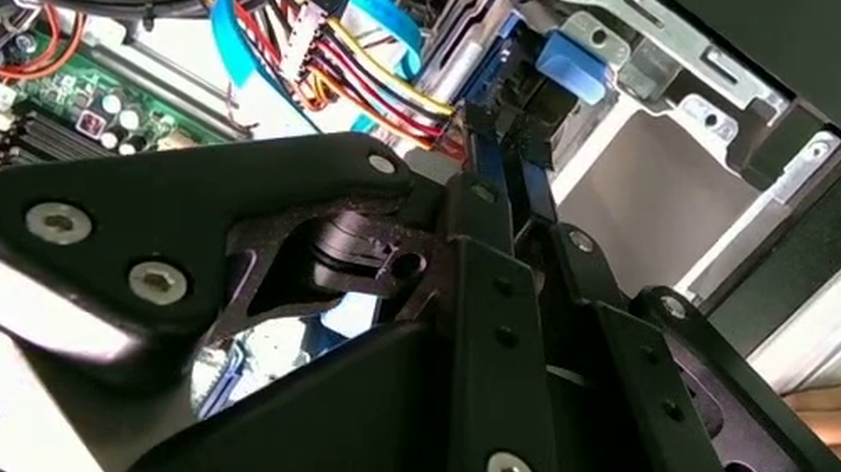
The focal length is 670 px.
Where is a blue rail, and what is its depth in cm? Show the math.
Pixel: (565, 73)
Edge pixels: (542, 46), (608, 90)
Span in pixels = √((608 - 542)² + (90 - 46)²) = 79 px
Physical span ≈ 1.8 cm
Distance = focal length · physical span / span in pixels = 670 · 1.8 / 79 = 15.3 cm
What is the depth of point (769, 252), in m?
0.164
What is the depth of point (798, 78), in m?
0.145
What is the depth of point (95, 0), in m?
0.232
